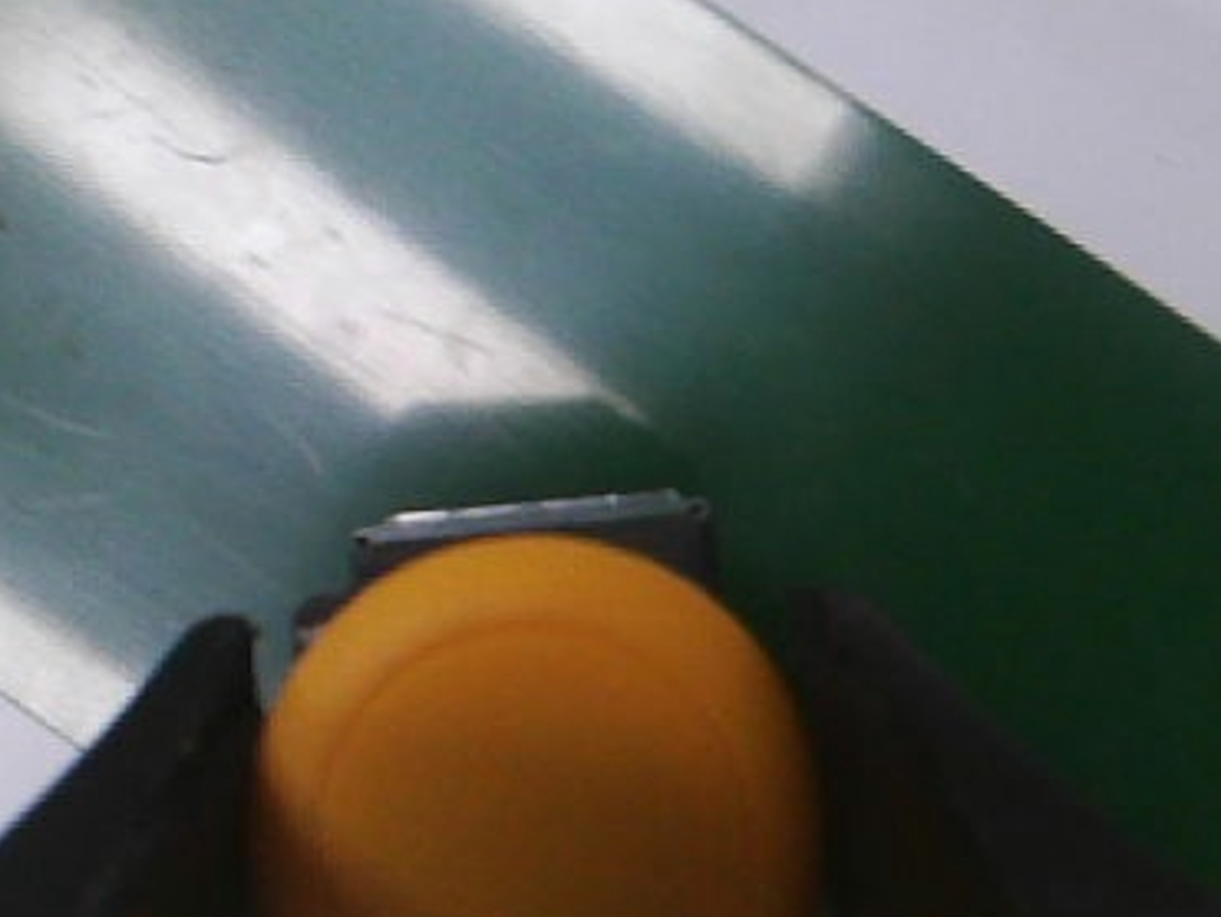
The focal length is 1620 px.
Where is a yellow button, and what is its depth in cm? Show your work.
Position in the image: (532, 839)
Endpoints: (255, 827), (816, 827)
Span in pixels = 816 − 255 = 561 px
True span ≈ 3.4 cm
Depth = focal length × true span ÷ span in pixels = 1620 × 3.4 ÷ 561 = 9.8 cm
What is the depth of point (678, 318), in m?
0.247
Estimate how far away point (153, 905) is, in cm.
8.3
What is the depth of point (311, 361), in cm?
24.9
